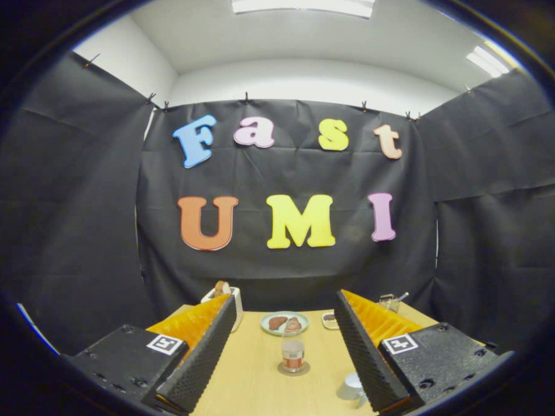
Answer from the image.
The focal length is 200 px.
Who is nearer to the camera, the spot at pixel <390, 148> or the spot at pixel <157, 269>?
spot at pixel <157, 269>

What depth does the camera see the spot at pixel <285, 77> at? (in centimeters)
138.4

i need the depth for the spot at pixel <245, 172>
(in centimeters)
106.7

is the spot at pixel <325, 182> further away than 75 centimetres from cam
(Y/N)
Y

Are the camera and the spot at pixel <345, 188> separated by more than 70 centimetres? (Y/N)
Y

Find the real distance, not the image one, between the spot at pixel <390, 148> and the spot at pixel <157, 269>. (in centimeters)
164.5

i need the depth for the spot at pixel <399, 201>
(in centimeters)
106.3

